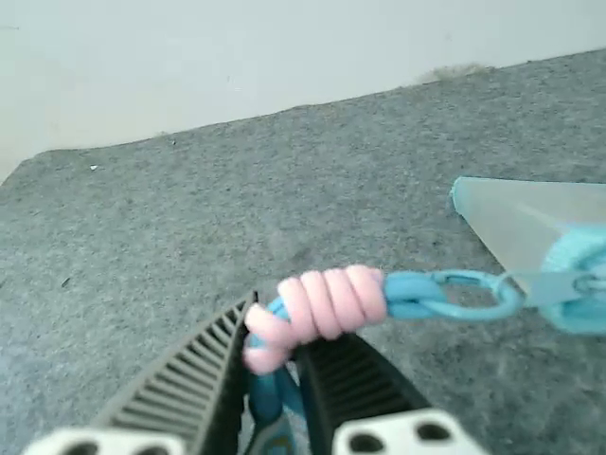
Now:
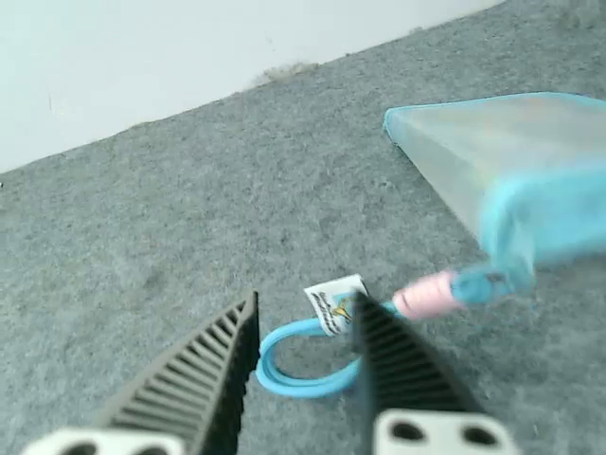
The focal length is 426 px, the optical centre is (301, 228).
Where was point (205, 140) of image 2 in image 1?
[363, 130]
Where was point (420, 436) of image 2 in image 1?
on the gripper
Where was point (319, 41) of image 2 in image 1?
[501, 44]
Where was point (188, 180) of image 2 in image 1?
[343, 167]
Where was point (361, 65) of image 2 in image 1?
[544, 75]
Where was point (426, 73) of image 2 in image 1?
out of view
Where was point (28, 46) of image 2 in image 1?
[223, 20]
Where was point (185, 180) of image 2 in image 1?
[339, 166]
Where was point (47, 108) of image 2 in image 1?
[226, 80]
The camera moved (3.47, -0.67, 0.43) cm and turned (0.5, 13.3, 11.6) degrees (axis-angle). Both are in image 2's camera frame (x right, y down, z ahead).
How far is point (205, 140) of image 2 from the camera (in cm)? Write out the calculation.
Same point in image 1: (363, 130)
Lens distortion: small
Without the rotation = (363, 130) rotated by (-0.5, -13.3, -11.6) degrees = (244, 134)
Parallax in x = 244 - 205 = 39 px
Pixels from centre = 244 - 301 = -57 px
Depth = (focal length * move right - pixels from centre * move ahead) / parallax = (426 * 3.47 - (-57) * 0.43) / 39 = (1478.22 - (-24.51)) / 39 = 1502.73 / 39 = 38.5 cm
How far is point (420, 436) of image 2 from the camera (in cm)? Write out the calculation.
Same point in image 1: it moves with the camera, so can't triangulate
Estimated depth ≈ 7.4 cm
